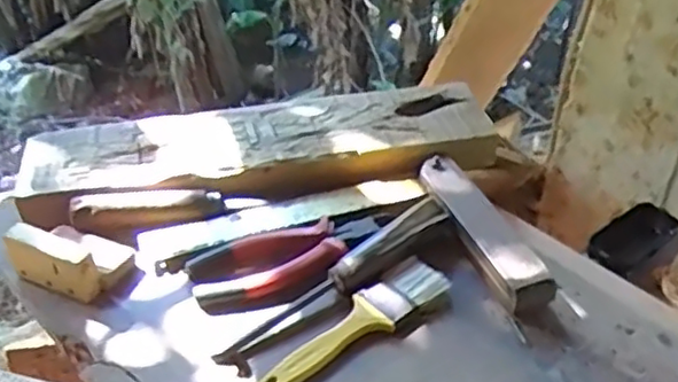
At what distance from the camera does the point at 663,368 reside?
54.3 cm

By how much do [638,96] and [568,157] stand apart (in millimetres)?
134

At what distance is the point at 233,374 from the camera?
0.551m

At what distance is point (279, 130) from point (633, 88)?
0.385 m

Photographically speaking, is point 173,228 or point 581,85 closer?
point 173,228

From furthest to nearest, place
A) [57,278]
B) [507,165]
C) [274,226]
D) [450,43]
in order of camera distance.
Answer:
[450,43] > [507,165] > [274,226] > [57,278]

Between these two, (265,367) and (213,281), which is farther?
(213,281)

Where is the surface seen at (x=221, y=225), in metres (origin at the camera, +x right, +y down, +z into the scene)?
(-0.107, 0.031, 0.668)

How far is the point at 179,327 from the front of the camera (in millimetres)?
584

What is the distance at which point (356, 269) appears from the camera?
0.611m

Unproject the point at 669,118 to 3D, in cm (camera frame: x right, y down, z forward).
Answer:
(35.0, -7.7, 77.2)

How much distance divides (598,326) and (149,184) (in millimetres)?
415

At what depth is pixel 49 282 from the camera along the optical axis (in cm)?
61.6

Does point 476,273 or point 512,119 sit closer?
point 476,273

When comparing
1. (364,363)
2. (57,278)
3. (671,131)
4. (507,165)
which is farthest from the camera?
(507,165)

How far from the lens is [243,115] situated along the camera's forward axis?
30.67 inches

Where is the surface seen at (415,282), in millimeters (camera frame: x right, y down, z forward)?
(63, 76, 603)

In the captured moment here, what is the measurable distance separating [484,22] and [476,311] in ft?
1.680

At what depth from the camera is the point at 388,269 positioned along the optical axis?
2.015 feet

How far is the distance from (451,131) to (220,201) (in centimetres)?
23.6

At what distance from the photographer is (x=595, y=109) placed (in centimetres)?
83.6

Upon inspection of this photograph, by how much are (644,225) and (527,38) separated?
0.379 m

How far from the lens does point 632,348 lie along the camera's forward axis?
55.7 cm
